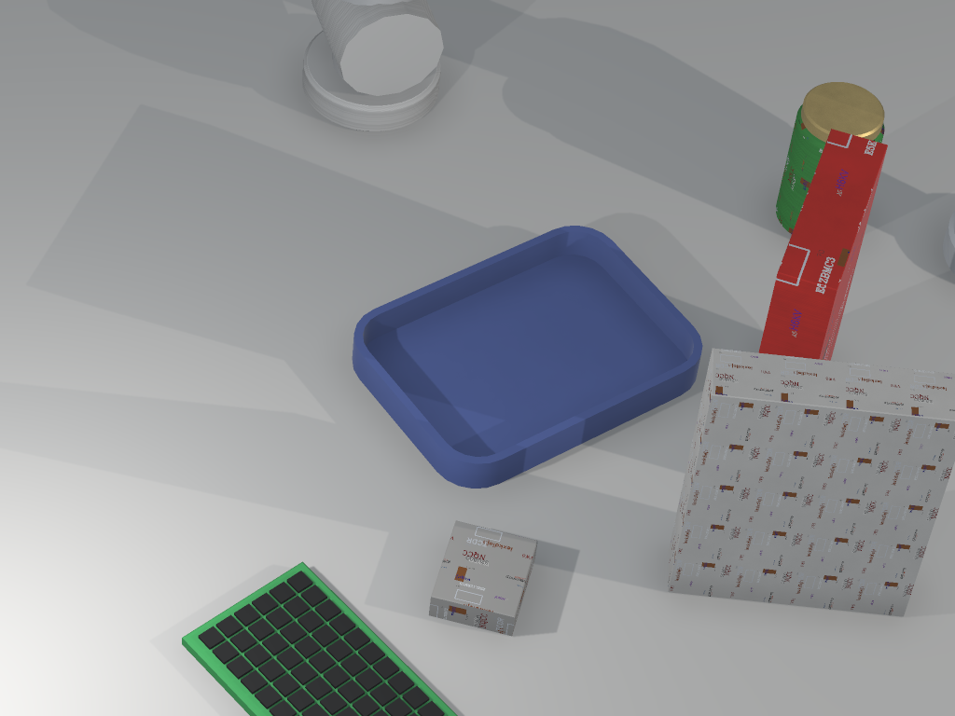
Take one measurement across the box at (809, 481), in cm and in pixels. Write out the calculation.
Actual size ≈ 21.1 cm
Edges: (687, 469), (942, 496)
Apparent size = √((942 - 687)² + (496 - 469)²) = 256 px
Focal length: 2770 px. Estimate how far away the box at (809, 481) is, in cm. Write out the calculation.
Distance from the camera = focal length · actual size / apparent size = 2770 · 21.1 / 256 = 228.3 cm
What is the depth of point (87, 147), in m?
2.714
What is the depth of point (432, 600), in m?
2.353
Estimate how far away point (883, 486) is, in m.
2.281
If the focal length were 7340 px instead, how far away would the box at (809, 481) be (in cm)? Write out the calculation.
Distance from the camera = focal length · actual size / apparent size = 7340 · 21.1 / 256 = 605.0 cm
